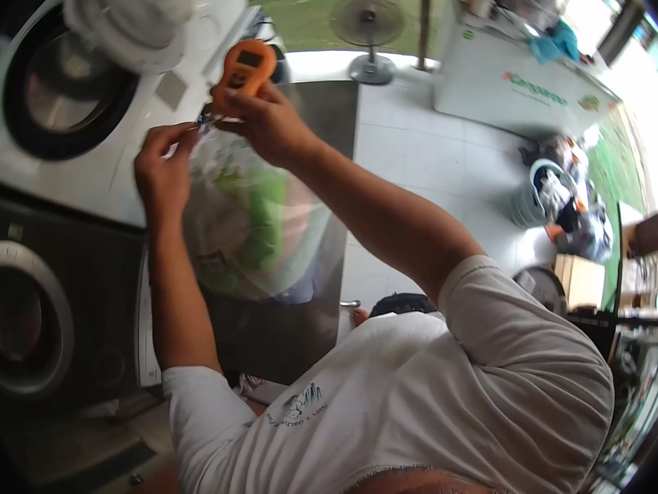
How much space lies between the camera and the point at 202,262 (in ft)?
1.30

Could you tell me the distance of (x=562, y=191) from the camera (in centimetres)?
87.5

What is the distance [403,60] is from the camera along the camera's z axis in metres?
1.53

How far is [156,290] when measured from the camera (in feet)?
0.85

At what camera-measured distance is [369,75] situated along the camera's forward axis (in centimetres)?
155.8

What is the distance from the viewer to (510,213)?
126.8 centimetres

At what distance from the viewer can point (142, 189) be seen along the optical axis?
0.740 feet

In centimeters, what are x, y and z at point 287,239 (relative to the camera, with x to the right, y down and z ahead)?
(-6.9, -1.2, 41.8)

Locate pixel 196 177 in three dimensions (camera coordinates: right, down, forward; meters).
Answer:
(-0.238, -0.121, 0.395)

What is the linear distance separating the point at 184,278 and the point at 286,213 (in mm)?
192

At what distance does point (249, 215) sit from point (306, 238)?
12.4 centimetres

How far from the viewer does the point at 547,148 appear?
1091 mm

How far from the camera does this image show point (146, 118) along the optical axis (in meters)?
0.53

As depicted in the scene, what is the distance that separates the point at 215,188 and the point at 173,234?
142mm

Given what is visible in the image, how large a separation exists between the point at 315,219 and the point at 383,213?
0.21 metres

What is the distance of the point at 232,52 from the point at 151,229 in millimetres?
237

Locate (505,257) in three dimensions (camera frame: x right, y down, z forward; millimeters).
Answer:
(1108, 80, 1311)
